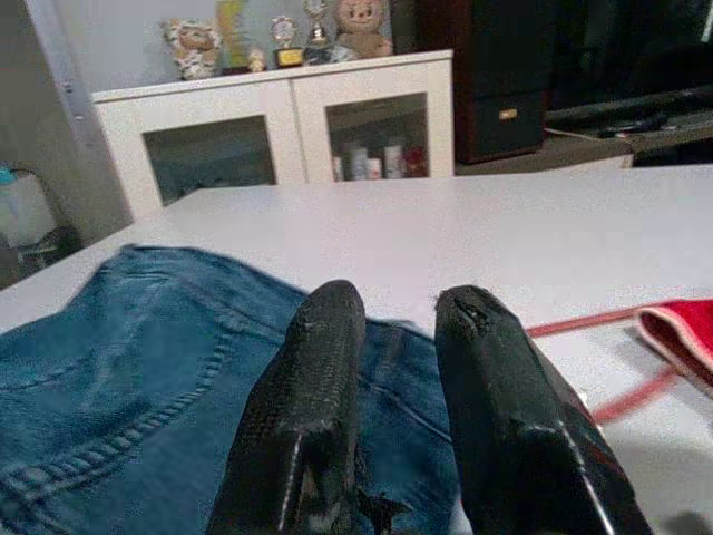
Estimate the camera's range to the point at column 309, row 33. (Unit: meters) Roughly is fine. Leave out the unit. 1.21
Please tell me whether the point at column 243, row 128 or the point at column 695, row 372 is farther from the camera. point at column 243, row 128
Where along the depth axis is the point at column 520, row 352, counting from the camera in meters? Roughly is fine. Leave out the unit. 0.07
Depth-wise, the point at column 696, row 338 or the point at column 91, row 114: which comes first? point at column 696, row 338
